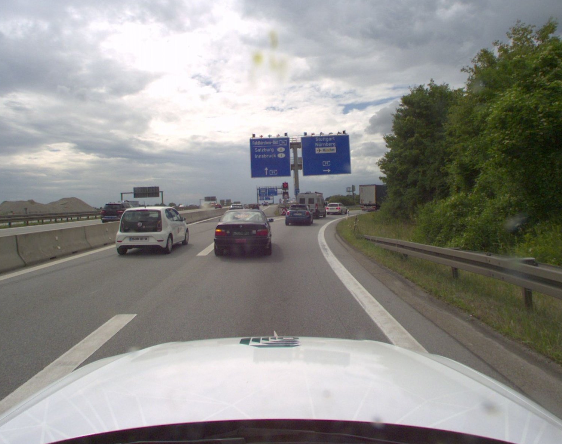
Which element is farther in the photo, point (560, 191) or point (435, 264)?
point (560, 191)

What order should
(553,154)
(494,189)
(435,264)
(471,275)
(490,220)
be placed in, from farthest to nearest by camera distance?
(494,189)
(490,220)
(553,154)
(435,264)
(471,275)

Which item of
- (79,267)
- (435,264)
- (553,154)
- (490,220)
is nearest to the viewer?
(435,264)

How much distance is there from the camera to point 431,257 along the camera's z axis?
7.26 meters

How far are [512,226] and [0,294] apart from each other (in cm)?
1259

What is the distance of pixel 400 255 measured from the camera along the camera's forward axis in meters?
9.48

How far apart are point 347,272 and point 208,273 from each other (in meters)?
3.01

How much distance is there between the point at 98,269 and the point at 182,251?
11.2 feet

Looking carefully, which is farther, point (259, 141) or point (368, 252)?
point (259, 141)

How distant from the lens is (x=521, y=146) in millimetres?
9663

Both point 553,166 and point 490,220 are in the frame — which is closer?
point 553,166

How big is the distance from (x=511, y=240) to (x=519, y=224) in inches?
25.8

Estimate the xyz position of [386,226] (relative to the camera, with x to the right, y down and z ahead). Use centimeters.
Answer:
(648, 22, 2293)

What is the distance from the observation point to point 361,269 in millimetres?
8293

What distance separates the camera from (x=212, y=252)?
439 inches

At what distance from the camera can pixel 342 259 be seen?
981 cm

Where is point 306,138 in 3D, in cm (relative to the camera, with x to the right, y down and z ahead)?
(361, -1190, 5178)

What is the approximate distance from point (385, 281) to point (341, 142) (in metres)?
47.1

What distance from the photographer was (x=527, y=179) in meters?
10.9

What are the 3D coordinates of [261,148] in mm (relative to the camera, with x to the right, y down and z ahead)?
(-2916, -10565, 51507)

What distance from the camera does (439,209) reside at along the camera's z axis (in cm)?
1347

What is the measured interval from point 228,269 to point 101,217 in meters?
21.6

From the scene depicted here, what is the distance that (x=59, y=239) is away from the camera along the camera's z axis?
10857 millimetres
